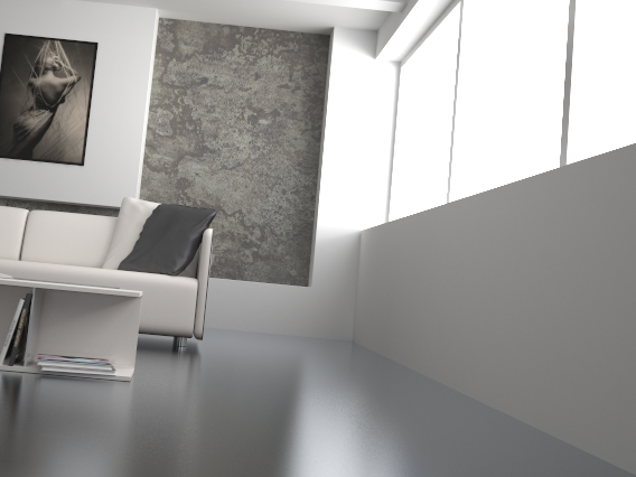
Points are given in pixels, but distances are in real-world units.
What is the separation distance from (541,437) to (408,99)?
16.6ft

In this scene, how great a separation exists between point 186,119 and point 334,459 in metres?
6.00

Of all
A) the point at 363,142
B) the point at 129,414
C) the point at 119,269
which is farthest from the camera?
the point at 363,142

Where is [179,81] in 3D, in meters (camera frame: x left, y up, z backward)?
(1.15, 1.31, -8.07)

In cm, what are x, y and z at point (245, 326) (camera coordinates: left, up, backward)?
(57, -68, -777)

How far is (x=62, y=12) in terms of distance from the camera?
7.72 m

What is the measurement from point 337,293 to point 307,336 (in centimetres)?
41

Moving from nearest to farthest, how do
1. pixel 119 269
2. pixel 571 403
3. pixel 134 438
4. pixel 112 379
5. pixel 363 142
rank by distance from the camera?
1. pixel 134 438
2. pixel 571 403
3. pixel 112 379
4. pixel 119 269
5. pixel 363 142

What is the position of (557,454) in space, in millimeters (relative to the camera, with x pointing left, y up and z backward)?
(-661, -595, -2839)

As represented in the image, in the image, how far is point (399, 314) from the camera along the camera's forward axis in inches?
236

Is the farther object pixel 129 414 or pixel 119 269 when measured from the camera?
pixel 119 269

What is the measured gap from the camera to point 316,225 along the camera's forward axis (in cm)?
790

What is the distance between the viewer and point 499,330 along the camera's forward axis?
389 cm

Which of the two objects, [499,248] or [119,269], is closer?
[499,248]

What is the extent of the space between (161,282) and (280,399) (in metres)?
2.05

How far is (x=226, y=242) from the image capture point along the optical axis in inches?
317

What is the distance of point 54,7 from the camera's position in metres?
7.71

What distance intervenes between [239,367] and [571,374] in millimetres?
1814

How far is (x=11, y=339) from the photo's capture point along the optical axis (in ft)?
11.5

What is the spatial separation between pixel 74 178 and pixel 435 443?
548cm

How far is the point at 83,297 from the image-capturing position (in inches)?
149

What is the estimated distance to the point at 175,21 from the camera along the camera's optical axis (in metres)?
8.08

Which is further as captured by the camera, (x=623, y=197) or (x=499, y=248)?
(x=499, y=248)
